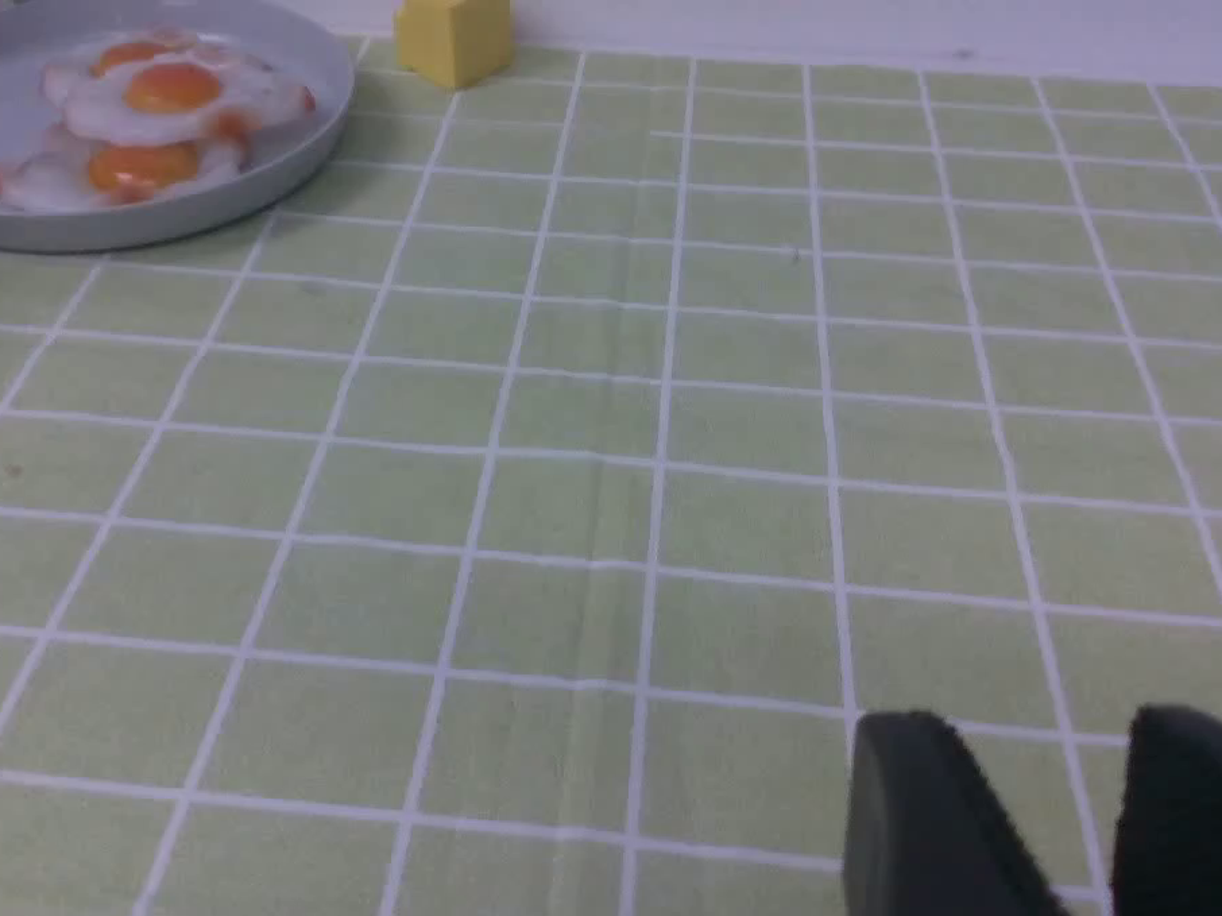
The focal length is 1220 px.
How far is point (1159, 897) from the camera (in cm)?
10.4
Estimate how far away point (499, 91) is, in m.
0.51
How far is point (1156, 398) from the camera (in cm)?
36.3
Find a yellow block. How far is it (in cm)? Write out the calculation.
Pixel: (470, 51)
Edge pixels: (395, 44), (513, 44)
Span in pixels = 513 - 395 = 118 px
Real span: about 4.9 cm
Depth = focal length * real span / span in pixels = 1220 * 4.9 / 118 = 50.7 cm
